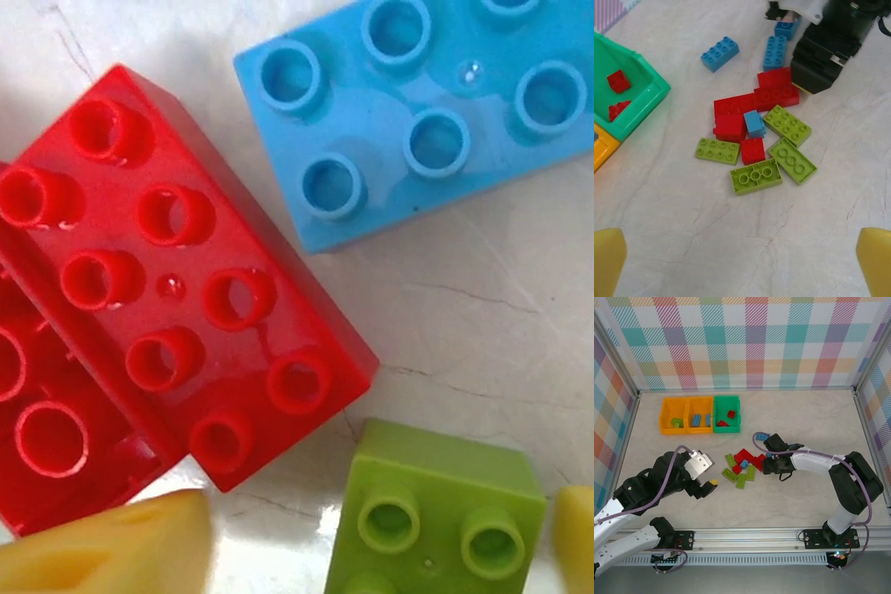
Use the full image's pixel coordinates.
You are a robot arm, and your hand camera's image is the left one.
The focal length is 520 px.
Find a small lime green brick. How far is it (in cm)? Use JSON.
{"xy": [435, 535], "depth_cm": 8.2}
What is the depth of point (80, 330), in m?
0.08
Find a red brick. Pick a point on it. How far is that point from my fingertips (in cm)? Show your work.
Where the fingertips would meet: pixel (381, 514), depth ~ 9.3 cm
Red brick: pixel (182, 278), depth ~ 8.2 cm
Ahead = object depth - fingertip depth = 8.2 - 9.3 = -1.1 cm
Right of the fingertips ~ -3.1 cm
Down from the fingertips ~ -4.2 cm
Total distance = sqrt(ahead**2 + right**2 + down**2) = sqrt((-1.1)**2 + (-3.1)**2 + (-4.2)**2) = 5.3 cm
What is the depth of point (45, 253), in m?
0.08
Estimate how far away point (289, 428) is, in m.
0.08
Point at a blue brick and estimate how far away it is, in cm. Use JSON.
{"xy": [484, 107], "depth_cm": 7.3}
